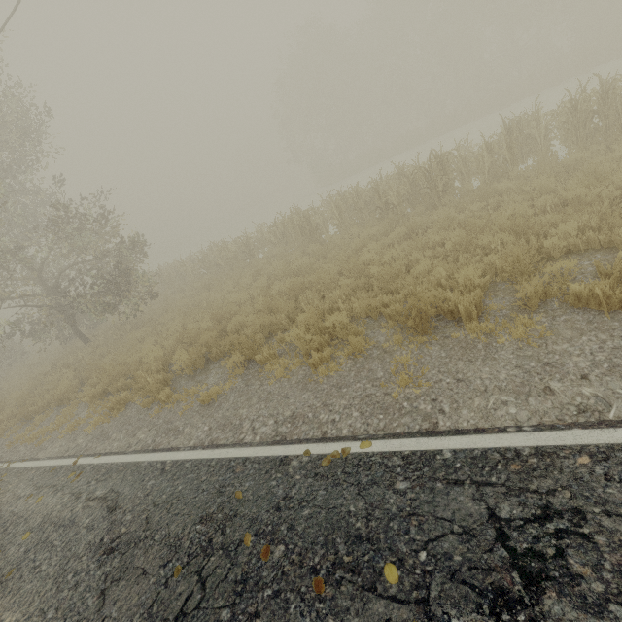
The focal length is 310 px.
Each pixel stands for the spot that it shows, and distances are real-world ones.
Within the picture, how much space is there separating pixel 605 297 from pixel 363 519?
4065 mm

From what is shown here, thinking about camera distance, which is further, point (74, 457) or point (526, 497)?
point (74, 457)

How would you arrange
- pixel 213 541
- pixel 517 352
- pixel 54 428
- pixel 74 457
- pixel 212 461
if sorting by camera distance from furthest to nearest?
pixel 54 428
pixel 74 457
pixel 212 461
pixel 517 352
pixel 213 541

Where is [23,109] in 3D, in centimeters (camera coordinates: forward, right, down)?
(1395, -1288, -905)

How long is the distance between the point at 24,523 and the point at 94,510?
69.9 inches

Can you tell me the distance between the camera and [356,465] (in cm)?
359

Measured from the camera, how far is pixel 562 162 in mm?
8203

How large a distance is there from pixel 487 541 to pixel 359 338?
338 cm

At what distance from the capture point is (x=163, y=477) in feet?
16.0

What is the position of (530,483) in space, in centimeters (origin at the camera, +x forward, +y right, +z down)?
(267, 188, 148)

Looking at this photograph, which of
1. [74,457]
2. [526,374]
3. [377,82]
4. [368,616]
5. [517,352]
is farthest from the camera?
[377,82]

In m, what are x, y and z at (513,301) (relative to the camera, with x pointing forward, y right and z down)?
(5.04, 3.28, -0.15)

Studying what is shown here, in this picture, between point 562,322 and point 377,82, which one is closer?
point 562,322

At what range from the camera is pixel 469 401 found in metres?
3.80

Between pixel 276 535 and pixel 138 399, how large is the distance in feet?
21.9

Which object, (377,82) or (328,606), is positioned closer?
(328,606)

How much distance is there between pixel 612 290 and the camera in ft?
13.4

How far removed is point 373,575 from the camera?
8.45ft

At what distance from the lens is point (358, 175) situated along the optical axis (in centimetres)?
3444

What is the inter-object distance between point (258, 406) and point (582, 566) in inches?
180

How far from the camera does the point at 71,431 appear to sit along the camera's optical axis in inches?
336
